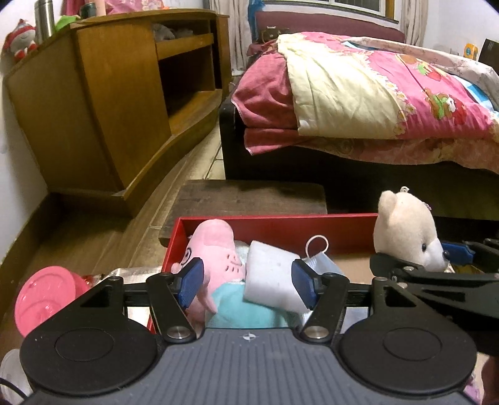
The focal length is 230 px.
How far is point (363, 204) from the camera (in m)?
0.448
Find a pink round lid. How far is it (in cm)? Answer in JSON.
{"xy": [59, 288], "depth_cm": 12.5}
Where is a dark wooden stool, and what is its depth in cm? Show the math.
Location: (200, 197)
Edge pixels: (168, 215), (318, 184)
Size in pixels = √((318 − 168)² + (215 − 184)²) = 153 px
Physical size ≈ 27.8 cm
Distance from the camera = focal length × physical size ÷ size in pixels = 230 × 27.8 ÷ 153 = 41.8 cm
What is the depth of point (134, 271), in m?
0.294
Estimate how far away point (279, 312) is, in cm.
17.9
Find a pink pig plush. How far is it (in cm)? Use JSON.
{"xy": [212, 241], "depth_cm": 22.9}
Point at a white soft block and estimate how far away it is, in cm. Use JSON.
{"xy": [269, 284], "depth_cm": 17.7}
